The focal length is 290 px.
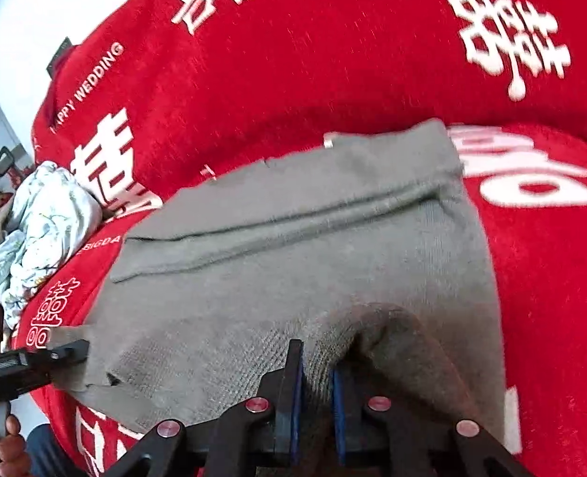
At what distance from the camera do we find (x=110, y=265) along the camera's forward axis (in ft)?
1.54

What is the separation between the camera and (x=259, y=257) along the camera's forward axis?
0.22 m

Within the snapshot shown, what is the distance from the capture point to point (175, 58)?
1.447ft

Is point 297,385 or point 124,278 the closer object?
point 297,385

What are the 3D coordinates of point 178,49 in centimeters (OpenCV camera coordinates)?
(-22.1, -36.5, 42.9)

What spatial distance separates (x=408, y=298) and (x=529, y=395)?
0.08m

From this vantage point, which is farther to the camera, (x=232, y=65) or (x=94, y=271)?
(x=94, y=271)

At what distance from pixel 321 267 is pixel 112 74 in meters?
0.72

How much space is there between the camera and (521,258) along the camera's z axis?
135mm

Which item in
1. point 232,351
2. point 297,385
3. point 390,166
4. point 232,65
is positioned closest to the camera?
point 297,385

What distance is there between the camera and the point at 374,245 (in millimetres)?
186

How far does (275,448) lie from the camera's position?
6.0 cm

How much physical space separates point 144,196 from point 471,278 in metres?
0.71

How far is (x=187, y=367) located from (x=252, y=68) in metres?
0.41

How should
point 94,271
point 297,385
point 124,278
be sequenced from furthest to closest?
point 94,271 > point 124,278 > point 297,385

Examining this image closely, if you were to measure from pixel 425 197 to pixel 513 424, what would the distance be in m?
0.16

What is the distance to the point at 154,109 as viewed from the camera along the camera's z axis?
1.653ft

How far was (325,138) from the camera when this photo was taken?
1.413 feet

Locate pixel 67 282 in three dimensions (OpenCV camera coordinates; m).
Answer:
(-0.494, 0.074, 0.479)

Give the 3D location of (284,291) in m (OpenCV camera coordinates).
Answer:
(-0.006, 0.034, 0.183)

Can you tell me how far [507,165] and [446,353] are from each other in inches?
8.77

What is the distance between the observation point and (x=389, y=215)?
202 mm
